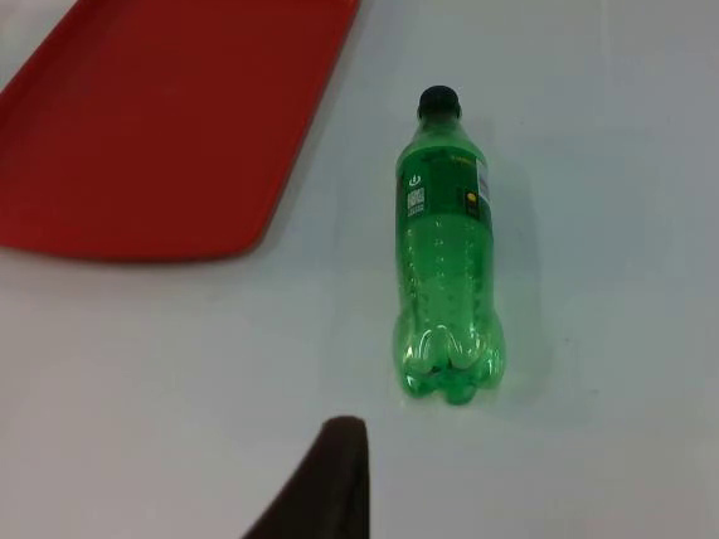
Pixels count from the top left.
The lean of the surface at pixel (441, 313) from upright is 71 degrees.
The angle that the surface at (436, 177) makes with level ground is 3 degrees.
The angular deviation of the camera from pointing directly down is 39 degrees.
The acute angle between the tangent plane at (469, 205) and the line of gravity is 62 degrees.
